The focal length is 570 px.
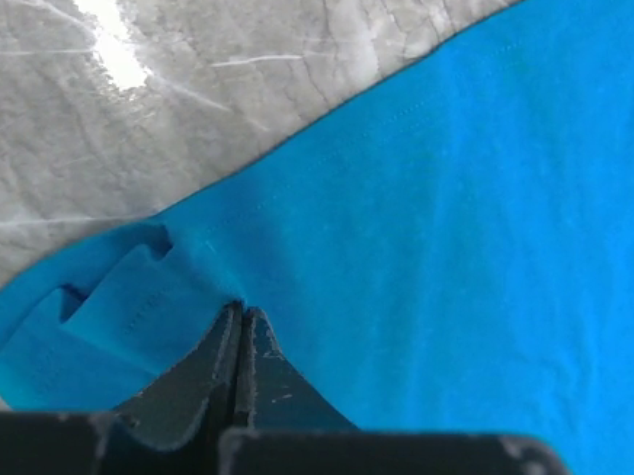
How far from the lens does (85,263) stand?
182mm

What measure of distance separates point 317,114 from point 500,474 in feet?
0.594

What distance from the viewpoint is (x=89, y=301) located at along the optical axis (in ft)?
0.596

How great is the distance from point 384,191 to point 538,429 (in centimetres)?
17.5

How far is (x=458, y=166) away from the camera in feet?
0.770

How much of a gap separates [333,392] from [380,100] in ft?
0.400

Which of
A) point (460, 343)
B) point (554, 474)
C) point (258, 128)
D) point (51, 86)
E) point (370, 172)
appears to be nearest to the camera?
point (554, 474)

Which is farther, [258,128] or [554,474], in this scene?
[258,128]

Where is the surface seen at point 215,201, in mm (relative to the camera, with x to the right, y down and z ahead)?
(-35, -13, 196)

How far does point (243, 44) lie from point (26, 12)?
0.214ft

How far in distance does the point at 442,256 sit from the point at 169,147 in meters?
0.124

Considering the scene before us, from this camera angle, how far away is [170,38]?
175mm

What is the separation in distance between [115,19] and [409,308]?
16.0 centimetres

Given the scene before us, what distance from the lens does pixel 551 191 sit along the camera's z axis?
261 mm

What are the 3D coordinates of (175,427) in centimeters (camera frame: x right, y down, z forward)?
(-1.8, 2.4, 7.1)

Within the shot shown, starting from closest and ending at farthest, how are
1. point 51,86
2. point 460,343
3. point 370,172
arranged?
point 51,86 → point 370,172 → point 460,343

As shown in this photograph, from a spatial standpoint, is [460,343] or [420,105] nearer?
[420,105]

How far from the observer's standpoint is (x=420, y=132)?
0.729ft

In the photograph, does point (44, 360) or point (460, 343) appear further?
point (460, 343)

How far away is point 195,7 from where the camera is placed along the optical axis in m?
0.175

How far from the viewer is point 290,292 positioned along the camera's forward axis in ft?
0.718

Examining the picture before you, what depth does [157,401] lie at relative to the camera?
82 millimetres

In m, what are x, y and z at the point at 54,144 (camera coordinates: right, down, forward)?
(-0.081, -0.029, 0.169)
